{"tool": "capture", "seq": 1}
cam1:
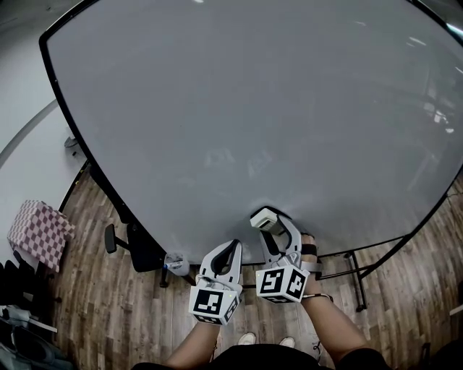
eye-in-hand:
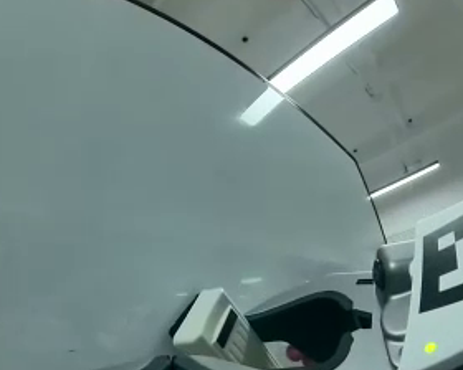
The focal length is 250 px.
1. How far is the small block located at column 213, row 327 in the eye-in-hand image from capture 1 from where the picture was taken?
about 150 millimeters
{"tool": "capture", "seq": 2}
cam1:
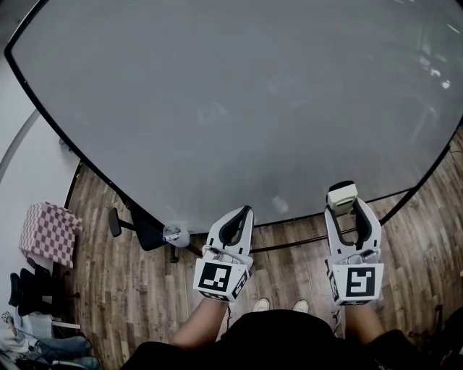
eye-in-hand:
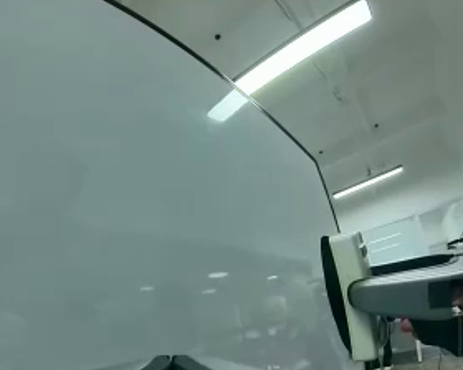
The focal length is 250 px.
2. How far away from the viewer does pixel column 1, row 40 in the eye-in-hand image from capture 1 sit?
about 176 millimeters
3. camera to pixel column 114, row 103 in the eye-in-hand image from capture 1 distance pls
about 241 millimeters
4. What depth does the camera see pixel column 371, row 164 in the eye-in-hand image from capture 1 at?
about 5094 millimeters
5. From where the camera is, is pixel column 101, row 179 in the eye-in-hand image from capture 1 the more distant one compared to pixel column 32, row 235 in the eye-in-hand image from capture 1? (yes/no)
yes
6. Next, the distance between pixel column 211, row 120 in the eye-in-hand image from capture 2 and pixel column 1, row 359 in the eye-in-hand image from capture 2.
about 449 millimeters
